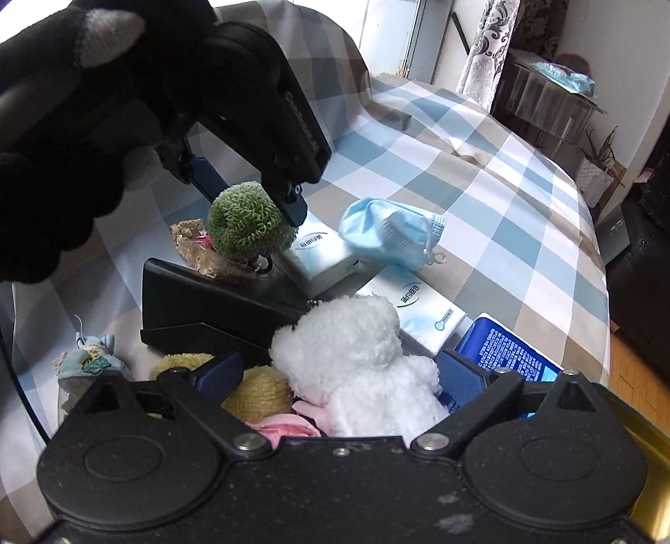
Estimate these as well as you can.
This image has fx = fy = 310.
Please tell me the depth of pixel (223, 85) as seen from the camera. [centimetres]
9.6 cm.

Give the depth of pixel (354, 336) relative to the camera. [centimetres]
11.8 cm.

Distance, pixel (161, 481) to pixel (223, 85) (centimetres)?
12.3 cm.

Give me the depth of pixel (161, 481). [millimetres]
39 mm.

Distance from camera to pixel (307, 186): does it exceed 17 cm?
Yep.

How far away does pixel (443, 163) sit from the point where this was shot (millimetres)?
417 mm.

